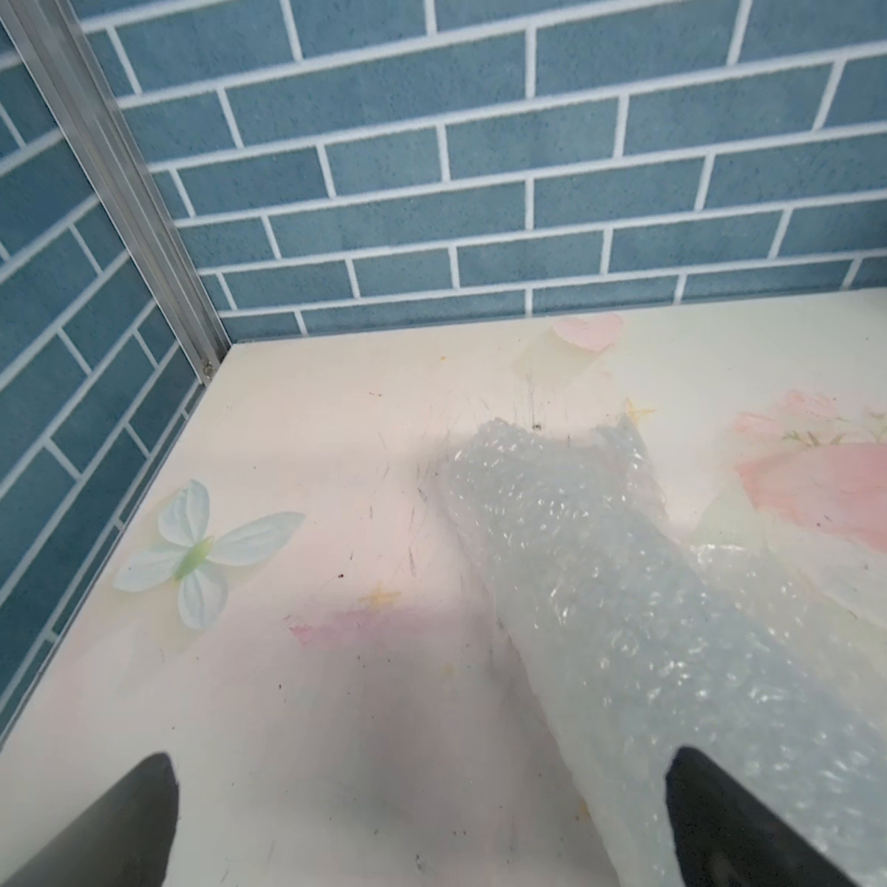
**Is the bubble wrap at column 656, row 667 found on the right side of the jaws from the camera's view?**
yes

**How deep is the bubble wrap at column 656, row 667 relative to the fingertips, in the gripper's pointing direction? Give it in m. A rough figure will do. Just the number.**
0.04

